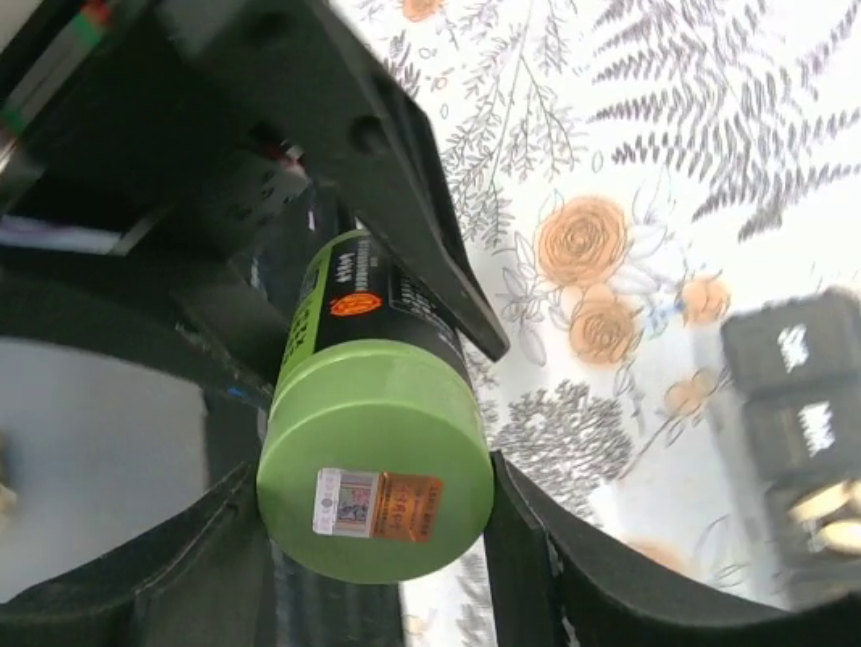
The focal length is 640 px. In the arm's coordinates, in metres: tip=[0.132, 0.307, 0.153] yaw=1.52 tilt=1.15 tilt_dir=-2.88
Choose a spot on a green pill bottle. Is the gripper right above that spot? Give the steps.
Green pill bottle: at (374, 468)
Where the gripper would land: (378, 472)
Offset right in the picture ≈ 0.014 m
Offset up in the picture ≈ -0.001 m
Picture right, in the arm's axes = (cos(yaw), sin(yaw)) = (cos(1.52), sin(1.52)) = (0.051, 0.999)
Picture up, in the arm's axes = (-sin(yaw), cos(yaw)) = (-0.999, 0.051)
Move = offset right × picture right + offset up × picture up = 0.014 × (0.051, 0.999) + (-0.001) × (-0.999, 0.051) = (0.002, 0.014) m
Target = tip + move = (0.132, 0.307) + (0.002, 0.014) = (0.134, 0.321) m
Length of the move = √(0.002² + 0.014²) = 0.014 m
Lined up (within 0.02 m)? 0.014 < 0.02, so yes
